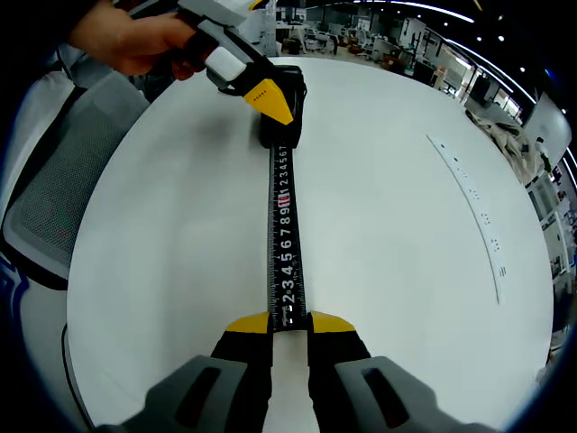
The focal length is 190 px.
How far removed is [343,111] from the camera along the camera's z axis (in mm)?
259

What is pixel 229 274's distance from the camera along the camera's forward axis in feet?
0.459

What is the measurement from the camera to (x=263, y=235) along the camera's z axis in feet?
0.513

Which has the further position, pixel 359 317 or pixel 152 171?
pixel 152 171

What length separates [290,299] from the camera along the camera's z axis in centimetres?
11.6

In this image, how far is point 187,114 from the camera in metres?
0.256

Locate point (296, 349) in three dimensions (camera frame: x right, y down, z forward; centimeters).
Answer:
(0.3, 9.1, 11.5)

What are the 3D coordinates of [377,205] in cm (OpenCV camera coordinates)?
(8.4, -1.7, 17.5)

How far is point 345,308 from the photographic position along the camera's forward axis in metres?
0.130

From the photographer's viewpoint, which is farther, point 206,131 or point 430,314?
point 206,131

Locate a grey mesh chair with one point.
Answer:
(55, 188)

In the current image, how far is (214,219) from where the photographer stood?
6.36 inches

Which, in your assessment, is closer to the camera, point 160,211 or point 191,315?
point 191,315

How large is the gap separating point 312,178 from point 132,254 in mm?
201

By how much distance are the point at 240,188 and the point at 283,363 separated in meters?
0.158

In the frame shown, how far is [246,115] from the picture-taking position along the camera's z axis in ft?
0.802

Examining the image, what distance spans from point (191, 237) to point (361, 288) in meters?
0.149

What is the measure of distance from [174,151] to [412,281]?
1.019ft
